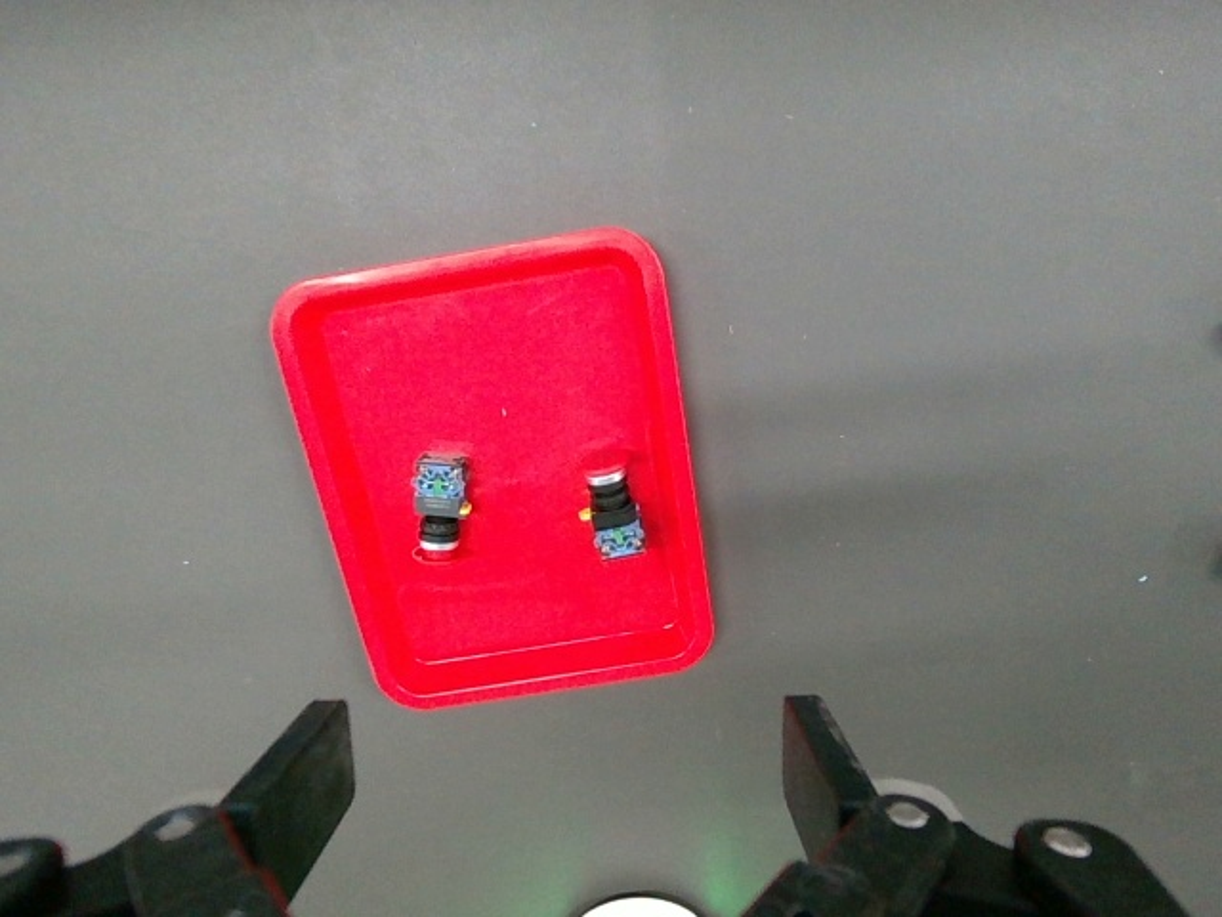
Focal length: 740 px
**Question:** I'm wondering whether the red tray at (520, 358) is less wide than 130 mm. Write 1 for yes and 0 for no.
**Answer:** 0

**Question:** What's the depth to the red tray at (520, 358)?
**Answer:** 0.529 m

